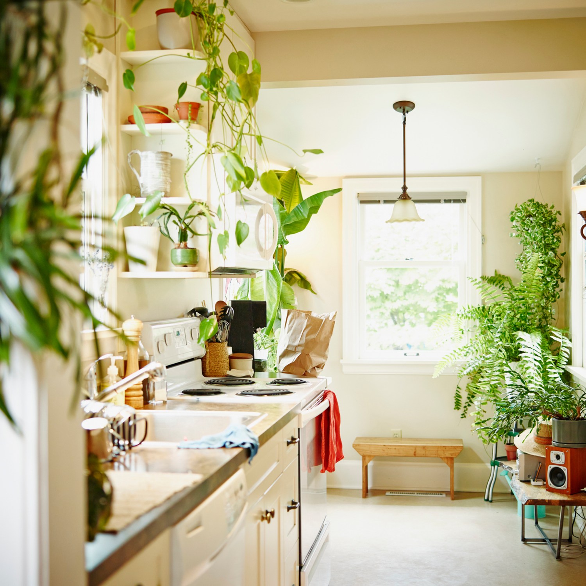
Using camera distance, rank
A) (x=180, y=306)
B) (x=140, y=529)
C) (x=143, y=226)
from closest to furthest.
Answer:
(x=140, y=529), (x=143, y=226), (x=180, y=306)

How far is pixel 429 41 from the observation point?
113 inches

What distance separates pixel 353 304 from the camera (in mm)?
4766

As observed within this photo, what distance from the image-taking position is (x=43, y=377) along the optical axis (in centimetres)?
83

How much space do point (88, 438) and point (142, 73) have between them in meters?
1.64

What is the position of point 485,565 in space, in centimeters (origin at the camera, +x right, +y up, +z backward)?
(101, -143, -330)

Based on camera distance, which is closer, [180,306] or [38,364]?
[38,364]

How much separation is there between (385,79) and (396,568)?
8.07 ft

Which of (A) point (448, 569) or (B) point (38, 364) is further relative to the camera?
(A) point (448, 569)

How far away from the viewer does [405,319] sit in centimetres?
482

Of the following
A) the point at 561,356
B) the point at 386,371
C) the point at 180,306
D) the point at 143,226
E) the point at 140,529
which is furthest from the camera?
the point at 386,371

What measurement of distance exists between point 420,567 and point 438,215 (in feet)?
8.36

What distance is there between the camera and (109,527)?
106cm

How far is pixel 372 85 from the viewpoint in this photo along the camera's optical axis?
3600 millimetres

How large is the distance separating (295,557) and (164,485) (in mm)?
1440

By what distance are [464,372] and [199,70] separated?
2.71 metres

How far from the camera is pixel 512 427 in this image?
4.18 meters

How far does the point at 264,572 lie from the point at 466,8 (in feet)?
7.83

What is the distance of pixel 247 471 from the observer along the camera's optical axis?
5.93 ft

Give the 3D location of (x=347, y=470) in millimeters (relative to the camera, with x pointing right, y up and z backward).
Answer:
(413, -1335, -4730)

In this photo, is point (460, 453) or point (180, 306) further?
point (460, 453)

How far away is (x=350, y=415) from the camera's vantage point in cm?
475

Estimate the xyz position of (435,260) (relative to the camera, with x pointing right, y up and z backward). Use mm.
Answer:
(1083, 247, -4773)
